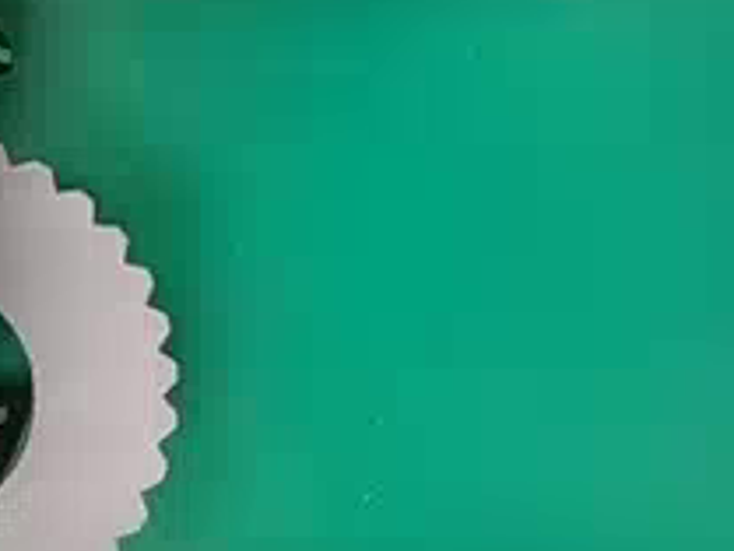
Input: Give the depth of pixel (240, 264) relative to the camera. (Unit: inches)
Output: About 8.8 inches.
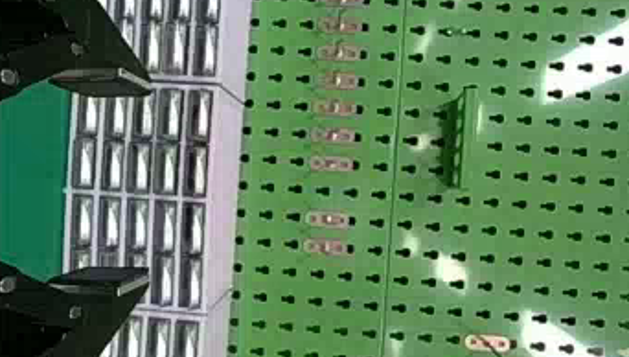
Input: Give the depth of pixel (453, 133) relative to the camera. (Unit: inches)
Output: About 27.4 inches.
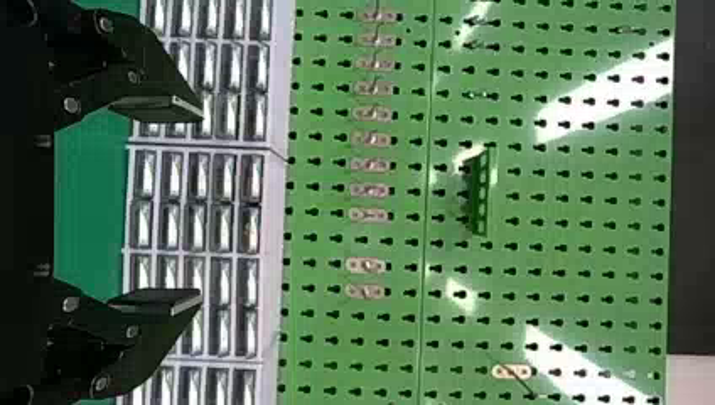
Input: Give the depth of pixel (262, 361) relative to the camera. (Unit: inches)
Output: About 22.5 inches.
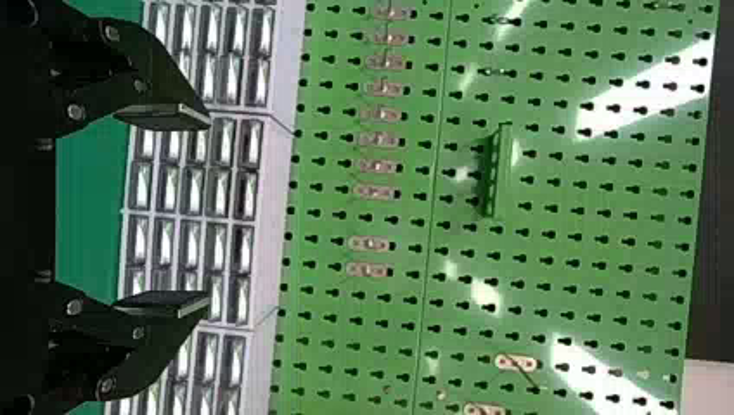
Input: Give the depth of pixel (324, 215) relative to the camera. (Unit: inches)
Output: About 28.6 inches.
